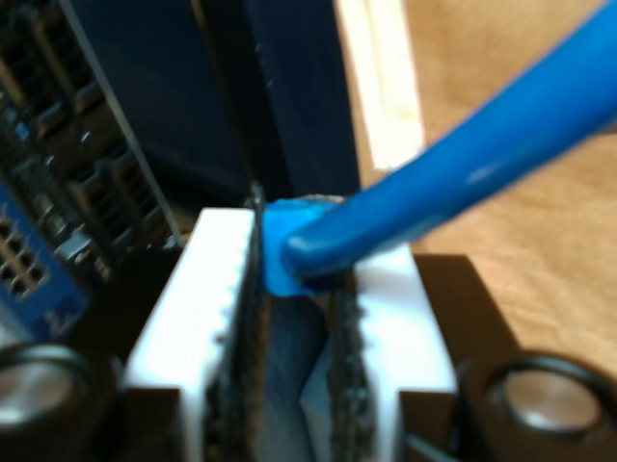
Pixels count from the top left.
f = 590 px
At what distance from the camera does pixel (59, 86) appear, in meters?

0.354 m.

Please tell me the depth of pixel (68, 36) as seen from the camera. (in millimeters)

344 mm.

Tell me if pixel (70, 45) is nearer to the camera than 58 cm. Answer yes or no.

Yes.

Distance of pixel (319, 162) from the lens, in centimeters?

56.2 cm.

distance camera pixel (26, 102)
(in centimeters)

34.7 cm.

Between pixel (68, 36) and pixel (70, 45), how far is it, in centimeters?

0.6 cm.

